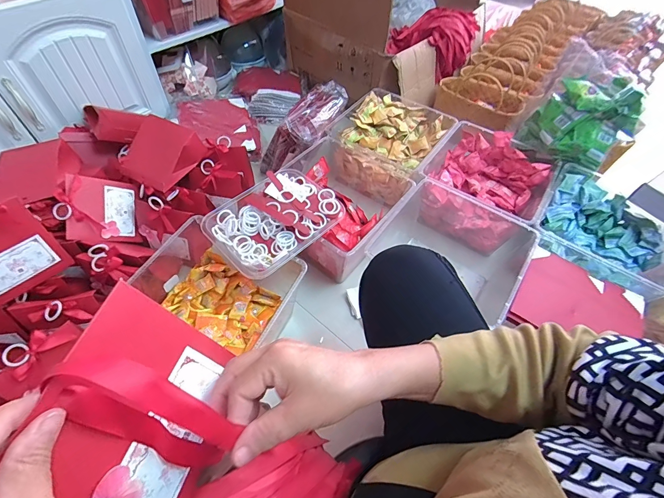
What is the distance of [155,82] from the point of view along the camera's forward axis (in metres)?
1.058

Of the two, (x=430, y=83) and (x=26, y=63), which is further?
(x=430, y=83)

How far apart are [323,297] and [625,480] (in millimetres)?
709

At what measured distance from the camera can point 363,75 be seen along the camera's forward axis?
1.195 metres

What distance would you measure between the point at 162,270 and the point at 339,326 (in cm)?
45.0

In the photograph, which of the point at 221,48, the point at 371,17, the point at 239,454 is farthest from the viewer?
the point at 221,48

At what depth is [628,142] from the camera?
0.958 meters

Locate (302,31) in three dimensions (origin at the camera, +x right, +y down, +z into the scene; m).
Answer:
(-0.113, -0.813, 1.231)

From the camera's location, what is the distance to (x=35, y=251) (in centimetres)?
62.8

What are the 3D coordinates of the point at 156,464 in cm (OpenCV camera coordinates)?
(-13.4, 16.4, 25.3)

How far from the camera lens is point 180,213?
79.7 centimetres

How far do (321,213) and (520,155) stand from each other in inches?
25.12

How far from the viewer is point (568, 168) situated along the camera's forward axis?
0.930 m

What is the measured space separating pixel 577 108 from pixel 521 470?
97.2 centimetres

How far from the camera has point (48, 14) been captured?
2.540 feet

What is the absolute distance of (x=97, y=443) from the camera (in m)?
0.214

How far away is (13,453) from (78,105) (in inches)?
41.78

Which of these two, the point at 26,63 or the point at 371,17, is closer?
the point at 26,63

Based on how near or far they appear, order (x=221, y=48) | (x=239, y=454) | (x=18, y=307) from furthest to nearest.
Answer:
1. (x=221, y=48)
2. (x=18, y=307)
3. (x=239, y=454)

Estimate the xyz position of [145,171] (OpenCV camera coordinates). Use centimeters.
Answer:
(-48.3, -19.9, 84.7)

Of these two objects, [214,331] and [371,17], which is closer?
[214,331]

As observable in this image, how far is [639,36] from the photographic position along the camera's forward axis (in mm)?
1321

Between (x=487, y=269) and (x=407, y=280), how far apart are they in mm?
580
